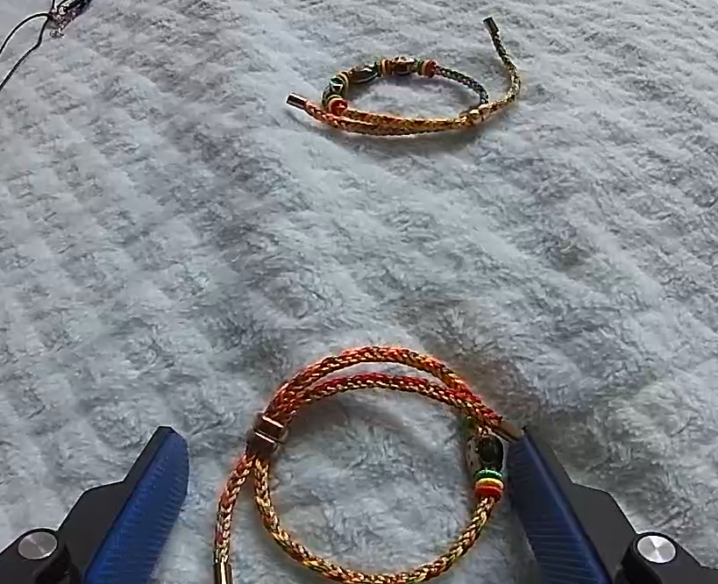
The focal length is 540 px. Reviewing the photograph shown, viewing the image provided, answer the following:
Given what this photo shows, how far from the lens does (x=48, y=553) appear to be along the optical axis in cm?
6.7

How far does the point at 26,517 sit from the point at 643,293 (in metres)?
0.17

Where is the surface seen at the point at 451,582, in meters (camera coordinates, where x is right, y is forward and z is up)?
(0.019, 0.094, -0.057)

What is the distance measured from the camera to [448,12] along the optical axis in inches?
8.08

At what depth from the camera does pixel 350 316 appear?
12.9 cm

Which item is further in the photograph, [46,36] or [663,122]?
[46,36]

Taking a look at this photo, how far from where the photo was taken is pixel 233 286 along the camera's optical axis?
13.8cm

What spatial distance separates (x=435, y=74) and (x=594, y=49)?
0.07 metres

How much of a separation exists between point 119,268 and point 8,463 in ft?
0.21

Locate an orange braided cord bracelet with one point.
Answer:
[372,477]

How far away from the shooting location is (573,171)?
0.15m

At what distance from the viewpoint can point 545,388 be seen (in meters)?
0.12

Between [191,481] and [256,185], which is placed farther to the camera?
[256,185]

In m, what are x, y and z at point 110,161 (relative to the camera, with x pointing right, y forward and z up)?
(-0.089, 0.177, 0.048)

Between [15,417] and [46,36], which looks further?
[46,36]

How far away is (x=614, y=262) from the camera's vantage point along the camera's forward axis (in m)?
0.13

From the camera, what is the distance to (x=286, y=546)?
99 mm

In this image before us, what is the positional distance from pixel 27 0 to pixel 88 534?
395 mm
